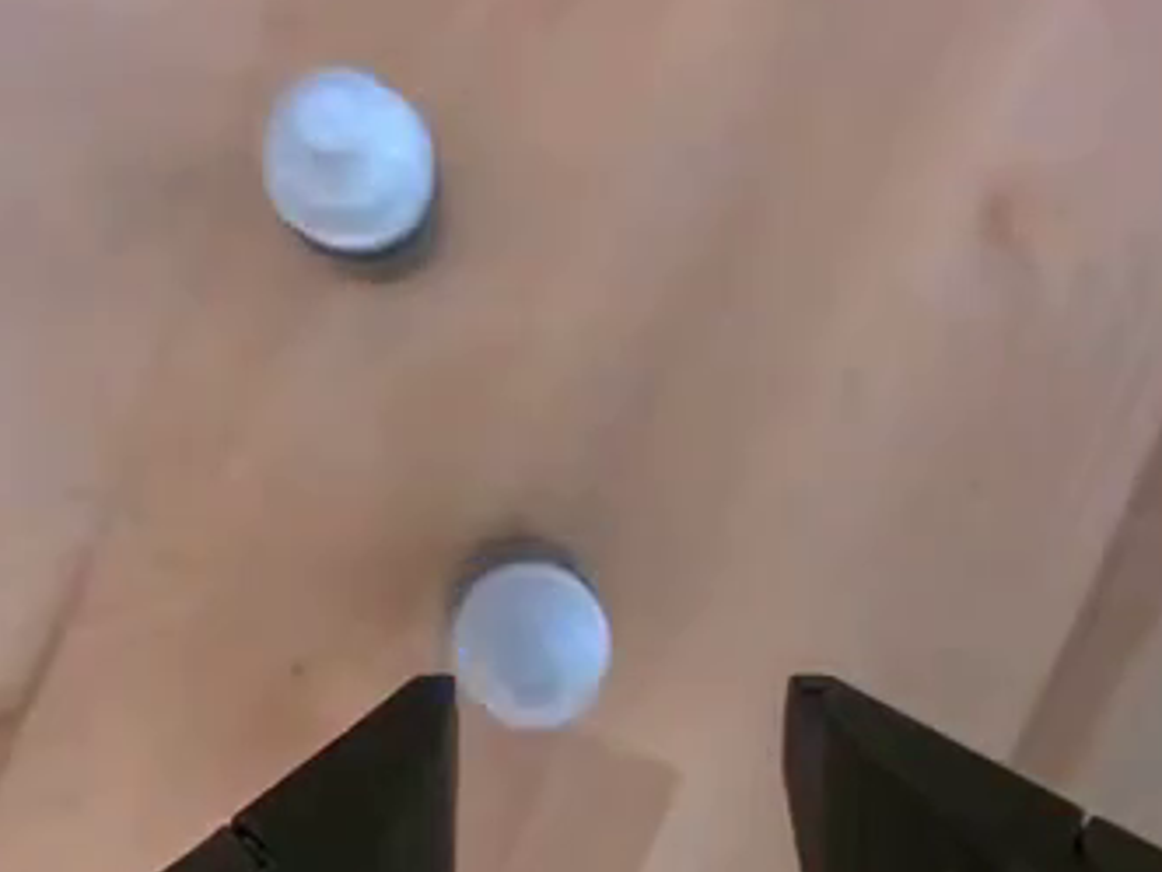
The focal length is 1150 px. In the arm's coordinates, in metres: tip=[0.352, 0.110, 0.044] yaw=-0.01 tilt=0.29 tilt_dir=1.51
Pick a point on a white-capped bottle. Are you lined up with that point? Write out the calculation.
White-capped bottle: pixel (526, 635)
Going straight down, the gripper lands at: (608, 653)
Gap right in the picture ≈ -0.012 m
Gap up in the picture ≈ 0.008 m
Picture right, in the arm's axes = (cos(yaw), sin(yaw)) = (cos(-0.01), sin(-0.01)) = (1.000, -0.010)
Picture up, in the arm's axes = (-sin(yaw), cos(yaw)) = (0.010, 1.000)
Move = gap right × picture right + gap up × picture up = -0.012 × (1.000, -0.010) + 0.008 × (0.010, 1.000) = (-0.012, 0.008) m
Goal = tip + move = (0.352, 0.110) + (-0.012, 0.008) = (0.340, 0.118) m
Distance to move = √((-0.012)² + 0.008²) = 0.014 m
Lined up (within 0.02 m)? 0.014 < 0.02, so yes
